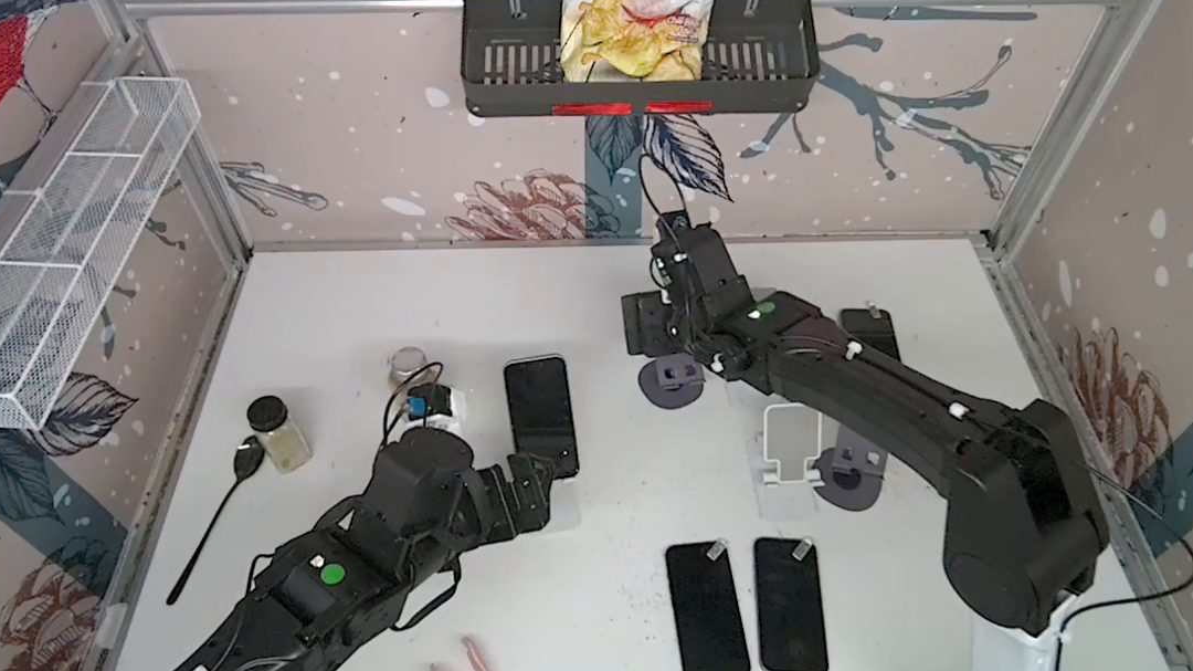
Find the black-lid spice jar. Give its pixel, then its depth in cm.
(285, 446), 94.3 cm
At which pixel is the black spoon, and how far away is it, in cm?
(249, 454), 99.4 cm
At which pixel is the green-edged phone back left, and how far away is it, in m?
(540, 402), 0.899 m
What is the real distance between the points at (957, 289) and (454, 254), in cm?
76.5
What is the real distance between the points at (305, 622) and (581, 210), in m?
0.830
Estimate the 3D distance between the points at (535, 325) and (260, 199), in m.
0.466
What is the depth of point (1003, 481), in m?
0.499
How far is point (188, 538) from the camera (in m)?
0.936
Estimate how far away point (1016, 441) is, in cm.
54.9
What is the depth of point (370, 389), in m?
1.065
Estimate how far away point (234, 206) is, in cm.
122.2
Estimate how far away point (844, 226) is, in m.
1.268
